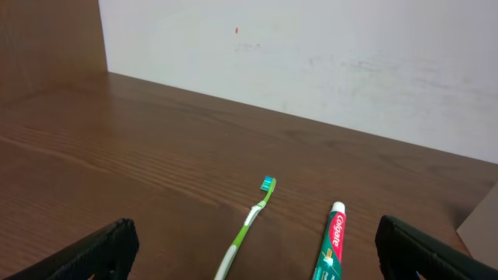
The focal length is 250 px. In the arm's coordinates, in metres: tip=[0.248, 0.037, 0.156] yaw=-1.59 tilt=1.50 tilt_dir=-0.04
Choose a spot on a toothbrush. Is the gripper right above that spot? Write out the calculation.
Toothbrush: pixel (242, 233)
Going straight down, the gripper lands: below the picture
Gap right in the picture: about 0.018 m
Gap up in the picture: about 0.133 m
Picture right, in the arm's axes = (cos(yaw), sin(yaw)) = (cos(-1.59), sin(-1.59)) = (-0.019, -1.000)
Picture up, in the arm's axes = (-sin(yaw), cos(yaw)) = (1.000, -0.019)
Move = gap right * picture right + gap up * picture up = 0.018 * (-0.019, -1.000) + 0.133 * (1.000, -0.019) = (0.133, -0.021) m
Goal = tip + move = (0.248, 0.037) + (0.133, -0.021) = (0.381, 0.016) m
Distance to move = sqrt(0.133^2 + (-0.021)^2) = 0.135 m
Lined up (within 0.02 m)? 0.135 >= 0.02, so no
